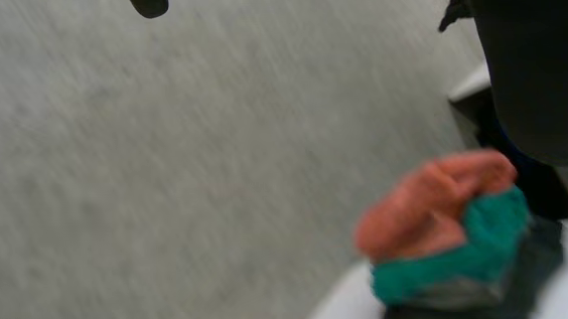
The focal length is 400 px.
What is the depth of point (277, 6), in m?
1.124
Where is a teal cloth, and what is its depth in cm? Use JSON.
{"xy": [497, 218], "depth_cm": 50.1}
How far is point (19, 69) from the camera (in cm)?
60.5
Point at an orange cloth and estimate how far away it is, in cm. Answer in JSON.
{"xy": [413, 222], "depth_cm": 51.1}
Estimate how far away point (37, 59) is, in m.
0.630
